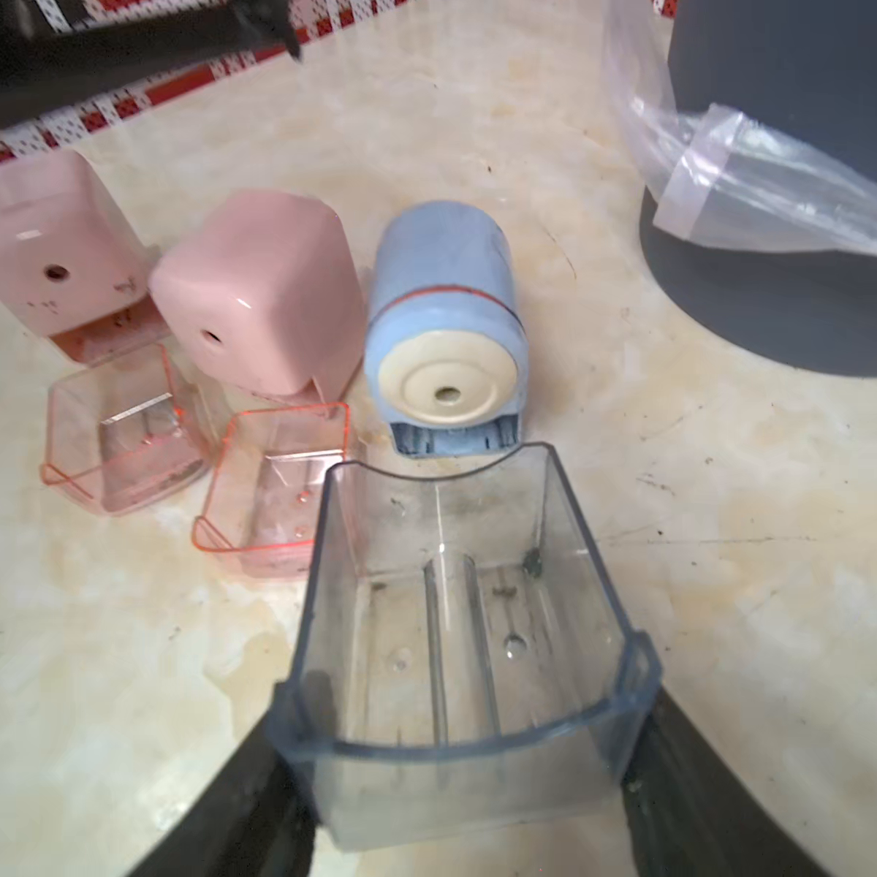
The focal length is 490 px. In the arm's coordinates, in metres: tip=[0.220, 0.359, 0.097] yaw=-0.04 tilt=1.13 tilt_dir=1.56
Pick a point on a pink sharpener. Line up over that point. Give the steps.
Pink sharpener: at (258, 297)
Going straight down, the gripper lands at: (482, 768)
Error right in the picture ≈ -0.079 m
Error up in the picture ≈ 0.128 m
Picture right, in the arm's axes = (cos(yaw), sin(yaw)) = (cos(-0.04), sin(-0.04)) = (0.999, -0.040)
Picture up, in the arm's axes = (-sin(yaw), cos(yaw)) = (0.040, 0.999)
Move = error right · picture right + error up · picture up = -0.079 · (0.999, -0.040) + 0.128 · (0.040, 0.999) = (-0.074, 0.131) m
Goal = tip + move = (0.220, 0.359) + (-0.074, 0.131) = (0.146, 0.490) m
Length of the move = √((-0.074)² + 0.131²) = 0.150 m
Lined up before the move (within 0.02 m)? 0.150 ≥ 0.02, so no
